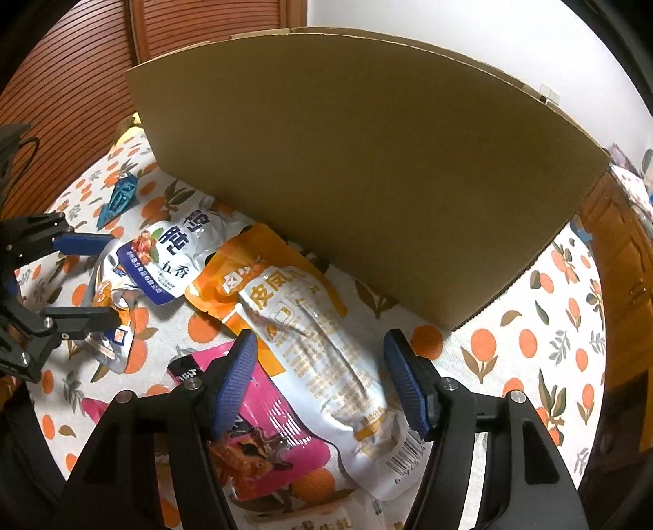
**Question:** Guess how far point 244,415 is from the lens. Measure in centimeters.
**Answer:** The distance from the camera to point 244,415 is 9.4 cm.

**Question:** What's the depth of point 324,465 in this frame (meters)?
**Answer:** Point 324,465 appears at a camera distance of 0.091 m.

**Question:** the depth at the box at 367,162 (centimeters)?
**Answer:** In this image, the depth of the box at 367,162 is roughly 8.1 cm.

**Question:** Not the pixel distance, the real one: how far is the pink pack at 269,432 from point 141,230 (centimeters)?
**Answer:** A string stretched from the pink pack at 269,432 to point 141,230 would measure 17.9 cm.

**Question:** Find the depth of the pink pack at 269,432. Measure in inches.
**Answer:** From where the picture was taken, the pink pack at 269,432 is about 3.6 in away.

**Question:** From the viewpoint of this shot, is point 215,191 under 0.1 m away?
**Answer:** No

